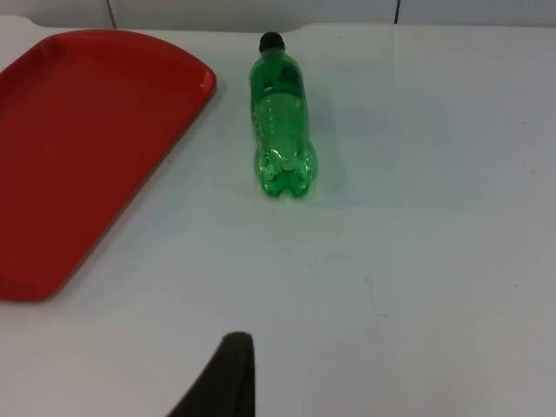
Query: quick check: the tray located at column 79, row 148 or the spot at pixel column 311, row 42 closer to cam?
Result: The tray located at column 79, row 148.
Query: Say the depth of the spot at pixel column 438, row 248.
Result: 46.7 cm.
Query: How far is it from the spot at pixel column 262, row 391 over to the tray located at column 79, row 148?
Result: 33.9 cm.
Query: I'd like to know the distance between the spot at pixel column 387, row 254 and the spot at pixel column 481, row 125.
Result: 20.9 cm.
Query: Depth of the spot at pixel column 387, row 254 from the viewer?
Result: 46.5 cm.
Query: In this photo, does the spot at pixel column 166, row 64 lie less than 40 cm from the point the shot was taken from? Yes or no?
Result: No.
